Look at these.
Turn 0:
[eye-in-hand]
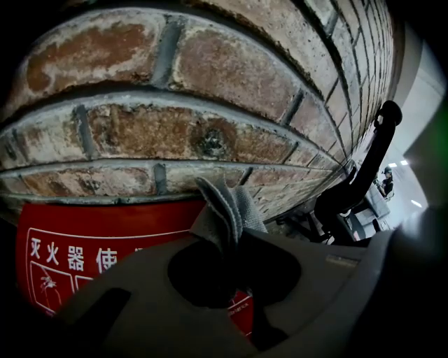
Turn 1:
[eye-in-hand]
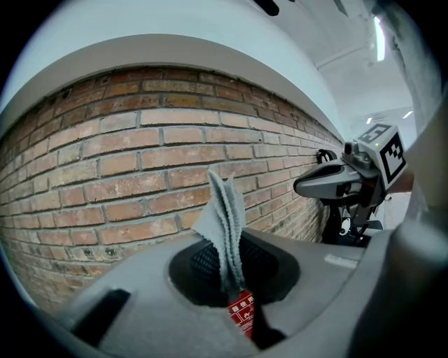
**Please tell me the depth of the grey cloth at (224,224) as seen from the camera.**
3.0 inches

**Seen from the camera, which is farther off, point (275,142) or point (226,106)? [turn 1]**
point (275,142)

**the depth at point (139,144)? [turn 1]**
8.7 inches

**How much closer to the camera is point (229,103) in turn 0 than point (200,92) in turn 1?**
8.6 inches

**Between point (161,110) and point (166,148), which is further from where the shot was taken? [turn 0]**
point (166,148)

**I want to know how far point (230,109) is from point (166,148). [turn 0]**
2.5 inches

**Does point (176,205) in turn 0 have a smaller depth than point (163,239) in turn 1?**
yes

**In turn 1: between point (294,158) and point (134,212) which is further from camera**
point (294,158)

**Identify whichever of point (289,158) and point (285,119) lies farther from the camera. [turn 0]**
point (289,158)

